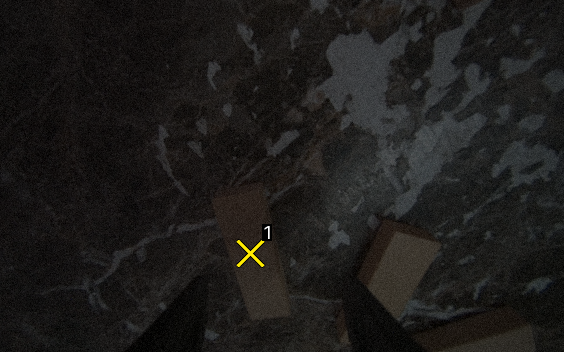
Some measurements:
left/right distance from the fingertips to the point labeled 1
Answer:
Left: 1.6 centimetres
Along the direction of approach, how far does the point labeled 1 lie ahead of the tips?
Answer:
2.5 centimetres
